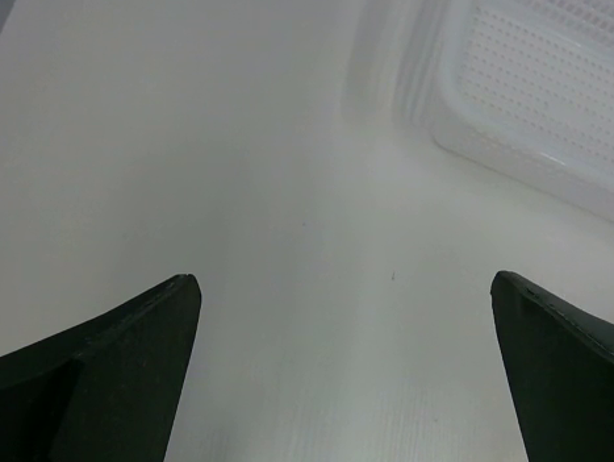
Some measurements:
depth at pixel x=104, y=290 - 37.8 cm.
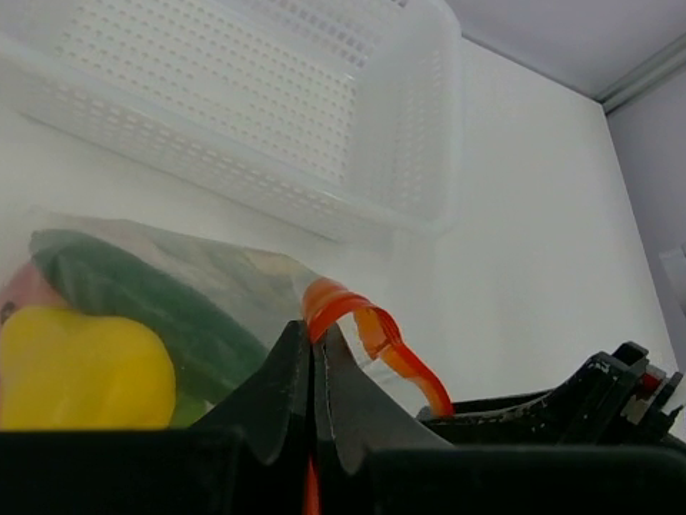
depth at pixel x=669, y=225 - 76.1 cm.
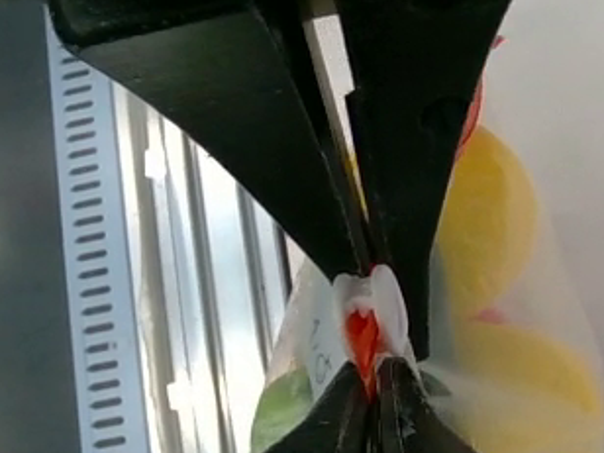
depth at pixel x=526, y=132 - 43.9 cm.
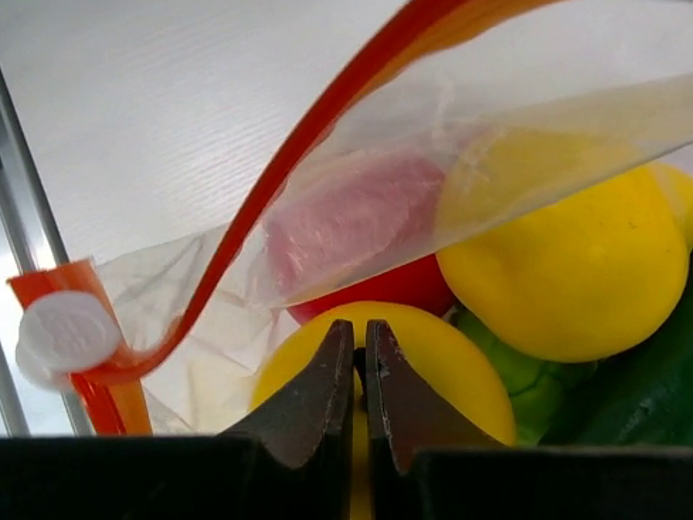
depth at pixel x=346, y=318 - 14.7 cm.
